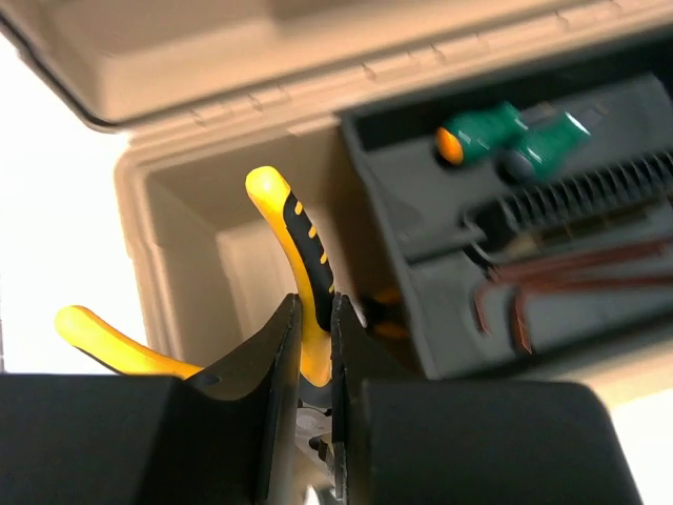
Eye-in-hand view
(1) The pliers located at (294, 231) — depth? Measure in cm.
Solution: 12.4
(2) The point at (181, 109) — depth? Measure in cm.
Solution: 26.5
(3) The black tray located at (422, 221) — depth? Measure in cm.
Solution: 30.2
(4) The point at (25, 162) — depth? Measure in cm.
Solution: 45.7
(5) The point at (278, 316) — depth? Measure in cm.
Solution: 12.1
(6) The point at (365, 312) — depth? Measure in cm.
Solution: 41.2
